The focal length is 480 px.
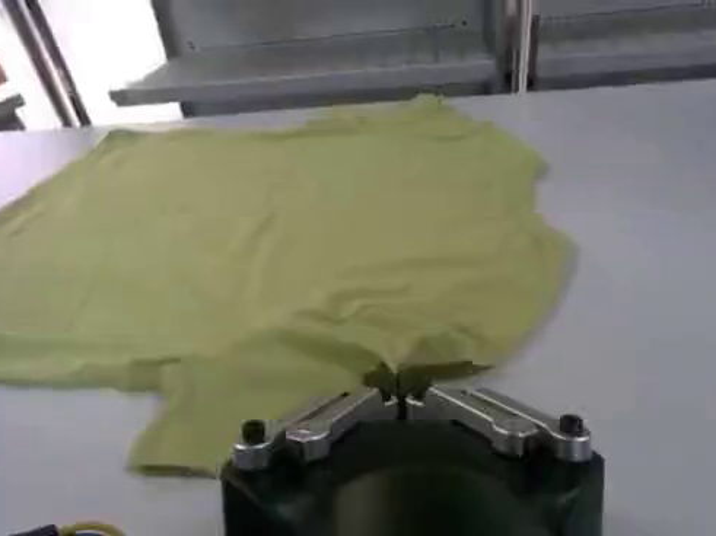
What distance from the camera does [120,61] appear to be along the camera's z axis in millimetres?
1733

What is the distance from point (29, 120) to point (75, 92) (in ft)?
3.35

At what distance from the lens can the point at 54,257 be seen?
39.5cm

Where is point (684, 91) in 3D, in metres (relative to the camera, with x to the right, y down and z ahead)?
(0.381, -0.207, 0.532)

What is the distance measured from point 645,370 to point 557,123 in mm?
342

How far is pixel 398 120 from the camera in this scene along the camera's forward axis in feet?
1.82

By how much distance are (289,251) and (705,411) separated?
268 millimetres

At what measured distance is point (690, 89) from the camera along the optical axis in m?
0.54

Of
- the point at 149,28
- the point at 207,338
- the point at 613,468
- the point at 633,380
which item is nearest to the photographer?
the point at 613,468

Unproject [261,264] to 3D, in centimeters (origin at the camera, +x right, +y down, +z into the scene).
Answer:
(-6.9, -0.3, 34.7)

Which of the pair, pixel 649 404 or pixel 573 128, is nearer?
pixel 649 404

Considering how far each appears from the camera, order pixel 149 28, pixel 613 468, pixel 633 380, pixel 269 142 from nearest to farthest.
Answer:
pixel 613 468
pixel 633 380
pixel 269 142
pixel 149 28

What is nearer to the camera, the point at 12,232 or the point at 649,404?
the point at 649,404

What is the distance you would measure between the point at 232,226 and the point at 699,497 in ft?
1.13

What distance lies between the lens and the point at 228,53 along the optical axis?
1.36m

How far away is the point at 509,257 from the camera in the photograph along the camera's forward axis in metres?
0.32

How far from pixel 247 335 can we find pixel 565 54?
979 millimetres

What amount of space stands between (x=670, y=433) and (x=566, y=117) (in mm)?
398

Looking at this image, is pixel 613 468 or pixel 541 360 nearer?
pixel 613 468

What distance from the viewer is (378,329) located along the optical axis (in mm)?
274

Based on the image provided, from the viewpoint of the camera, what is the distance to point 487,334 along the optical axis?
26.7cm

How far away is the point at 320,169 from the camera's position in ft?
1.52

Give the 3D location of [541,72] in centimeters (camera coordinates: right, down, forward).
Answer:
(38.0, -40.4, 96.4)
